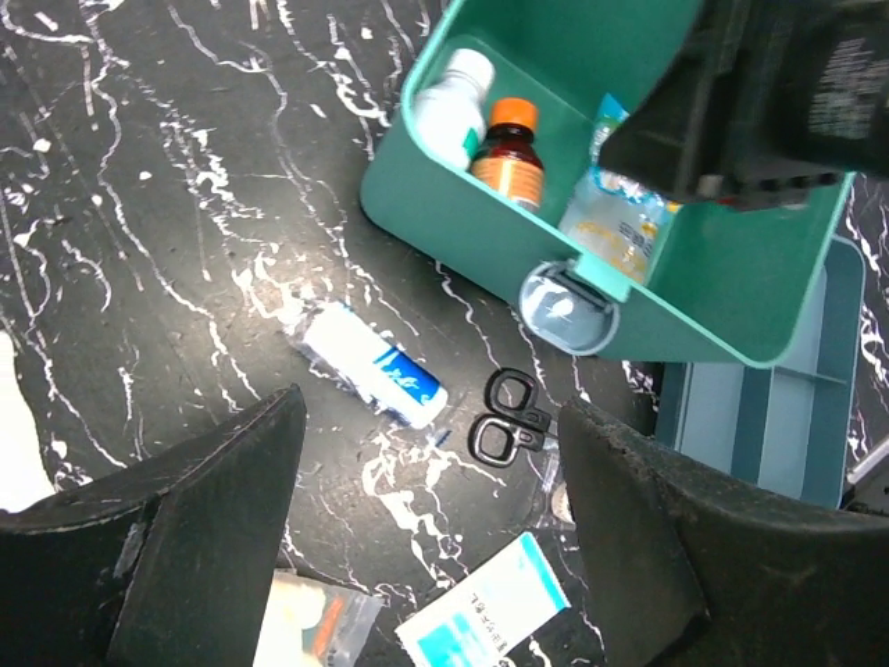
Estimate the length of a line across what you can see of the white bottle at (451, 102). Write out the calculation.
True size ≈ 3.6 cm
Endpoints: (426, 89), (484, 119)
Apparent size = √((484 - 426)² + (119 - 89)²) = 65 px
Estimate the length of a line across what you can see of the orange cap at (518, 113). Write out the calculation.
True size ≈ 2.6 cm
Endpoints: (493, 110), (537, 116)
Apparent size = √((537 - 493)² + (116 - 110)²) = 44 px
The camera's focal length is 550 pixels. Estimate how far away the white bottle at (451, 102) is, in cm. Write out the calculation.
Distance = focal length × true size / apparent size = 550 × 3.6 / 65 = 30.5 cm
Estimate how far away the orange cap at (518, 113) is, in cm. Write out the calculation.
Distance = focal length × true size / apparent size = 550 × 2.6 / 44 = 32.5 cm
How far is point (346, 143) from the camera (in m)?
0.32
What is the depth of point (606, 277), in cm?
22.5
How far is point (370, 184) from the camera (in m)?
0.29
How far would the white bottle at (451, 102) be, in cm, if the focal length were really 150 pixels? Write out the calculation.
Distance = focal length × true size / apparent size = 150 × 3.6 / 65 = 8.3 cm
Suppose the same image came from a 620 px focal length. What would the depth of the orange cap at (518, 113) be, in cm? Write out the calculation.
Distance = focal length × true size / apparent size = 620 × 2.6 / 44 = 36.6 cm
